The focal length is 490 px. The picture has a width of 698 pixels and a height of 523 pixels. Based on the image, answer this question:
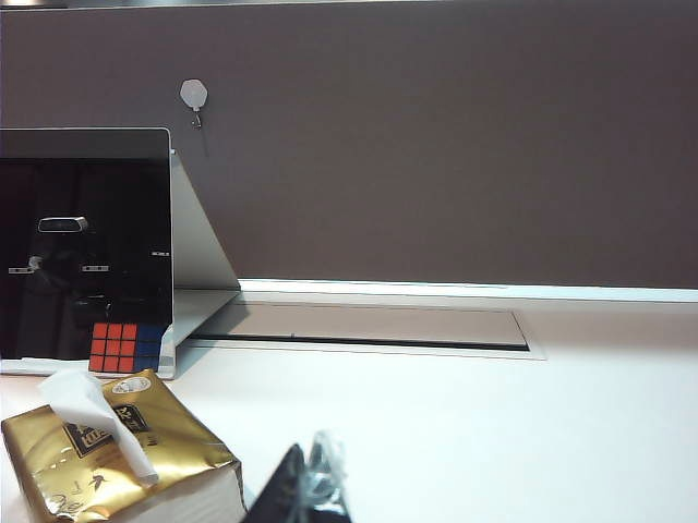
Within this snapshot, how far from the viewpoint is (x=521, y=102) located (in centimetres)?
54.9

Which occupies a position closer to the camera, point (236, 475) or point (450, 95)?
point (236, 475)

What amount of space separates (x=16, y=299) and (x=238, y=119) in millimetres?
293

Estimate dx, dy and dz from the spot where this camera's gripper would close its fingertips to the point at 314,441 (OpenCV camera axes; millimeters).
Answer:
(-22, 103, 287)

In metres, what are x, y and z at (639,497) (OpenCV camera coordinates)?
(0.188, 0.157, 0.328)

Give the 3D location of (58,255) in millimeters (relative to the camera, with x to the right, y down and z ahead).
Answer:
(-277, -4, 466)

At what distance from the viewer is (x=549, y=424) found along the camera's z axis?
1.318 ft

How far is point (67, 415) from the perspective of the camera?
277 millimetres

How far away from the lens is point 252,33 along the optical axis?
1.786 feet

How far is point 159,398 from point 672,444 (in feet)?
1.242

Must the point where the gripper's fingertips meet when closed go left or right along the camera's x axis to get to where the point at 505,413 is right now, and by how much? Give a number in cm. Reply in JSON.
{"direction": "right", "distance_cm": 13.4}

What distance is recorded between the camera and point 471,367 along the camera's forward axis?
483mm

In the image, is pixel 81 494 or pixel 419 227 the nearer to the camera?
pixel 81 494

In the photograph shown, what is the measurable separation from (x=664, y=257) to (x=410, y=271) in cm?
30.5

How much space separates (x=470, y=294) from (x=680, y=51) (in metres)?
0.348

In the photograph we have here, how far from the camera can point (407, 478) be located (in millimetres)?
346

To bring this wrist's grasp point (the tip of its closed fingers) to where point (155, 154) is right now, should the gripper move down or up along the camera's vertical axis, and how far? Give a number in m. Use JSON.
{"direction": "up", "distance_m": 0.133}

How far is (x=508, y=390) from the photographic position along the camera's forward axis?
44.6 cm

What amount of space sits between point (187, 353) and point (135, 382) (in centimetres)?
16.0

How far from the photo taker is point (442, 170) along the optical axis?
22.98 inches

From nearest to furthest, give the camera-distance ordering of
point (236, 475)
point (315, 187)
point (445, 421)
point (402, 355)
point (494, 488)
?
point (236, 475)
point (494, 488)
point (445, 421)
point (402, 355)
point (315, 187)

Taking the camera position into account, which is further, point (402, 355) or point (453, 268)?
point (453, 268)

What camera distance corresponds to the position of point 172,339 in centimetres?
46.3

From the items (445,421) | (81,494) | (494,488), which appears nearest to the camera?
(81,494)

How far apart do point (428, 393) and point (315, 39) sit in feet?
1.273

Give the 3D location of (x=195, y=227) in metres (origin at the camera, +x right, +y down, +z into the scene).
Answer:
(-0.174, -0.036, 0.541)

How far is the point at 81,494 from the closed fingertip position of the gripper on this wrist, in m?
0.218
